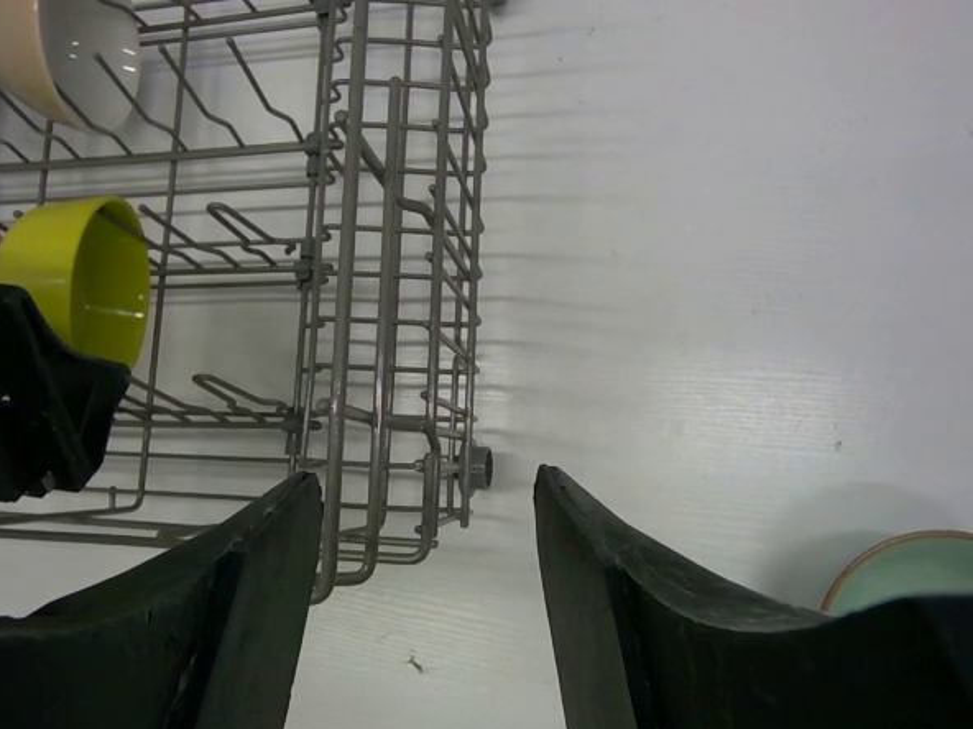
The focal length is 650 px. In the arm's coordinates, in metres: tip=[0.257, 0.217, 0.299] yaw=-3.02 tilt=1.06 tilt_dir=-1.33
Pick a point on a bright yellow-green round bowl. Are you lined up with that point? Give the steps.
Bright yellow-green round bowl: at (73, 253)
Going straight down, the gripper lands at: (540, 499)
Offset right in the picture: about -0.195 m
Offset up in the picture: about 0.113 m
Picture right, in the arm's axes = (cos(yaw), sin(yaw)) = (cos(-3.02), sin(-3.02)) = (-0.993, -0.121)
Picture up, in the arm's axes = (-sin(yaw), cos(yaw)) = (0.121, -0.993)
Move = offset right * picture right + offset up * picture up = -0.195 * (-0.993, -0.121) + 0.113 * (0.121, -0.993) = (0.207, -0.089) m
New position = tip + move = (0.257, 0.217) + (0.207, -0.089) = (0.464, 0.128) m
Distance to move = sqrt(0.207^2 + (-0.089)^2) = 0.225 m
Lined up (within 0.02 m)? 0.225 >= 0.02, so no
